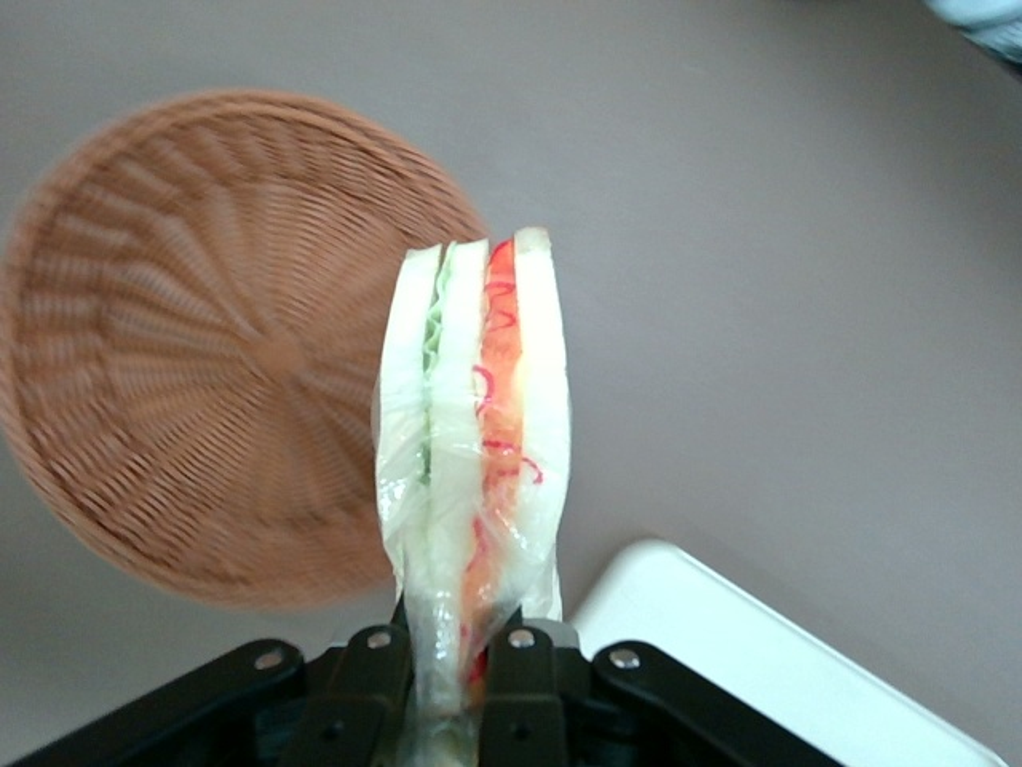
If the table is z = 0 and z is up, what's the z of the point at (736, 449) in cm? 0.0
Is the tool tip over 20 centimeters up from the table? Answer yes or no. yes
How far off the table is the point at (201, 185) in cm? 2.0
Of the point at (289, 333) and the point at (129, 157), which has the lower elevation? point at (289, 333)
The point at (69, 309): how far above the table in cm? 2.7
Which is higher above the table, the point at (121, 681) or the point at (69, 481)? point at (69, 481)
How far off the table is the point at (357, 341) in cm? 1.6
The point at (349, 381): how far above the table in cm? 1.6
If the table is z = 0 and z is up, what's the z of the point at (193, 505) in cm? 1.6
